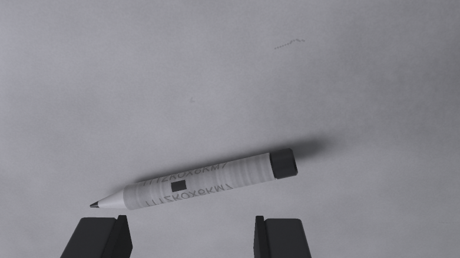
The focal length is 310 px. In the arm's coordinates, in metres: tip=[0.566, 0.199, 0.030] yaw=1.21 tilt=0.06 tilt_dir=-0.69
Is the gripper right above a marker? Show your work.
Marker: at (204, 181)
Where the gripper would land: (203, 143)
Gap right in the image ≈ 0.000 m
Gap up in the image ≈ -0.013 m
Image right, in the arm's axes = (cos(yaw), sin(yaw)) = (cos(1.21), sin(1.21)) = (0.353, 0.936)
Image up, in the arm's axes = (-sin(yaw), cos(yaw)) = (-0.936, 0.353)
Move = gap right × image right + gap up × image up = 0.000 × (0.353, 0.936) + (-0.013) × (-0.936, 0.353) = (0.012, -0.005) m
New position = tip + move = (0.566, 0.199) + (0.012, -0.005) = (0.578, 0.194) m
Distance to move = √(0.012² + (-0.005)²) = 0.013 m
Lined up (within 0.02 m)? 0.013 < 0.02, so yes
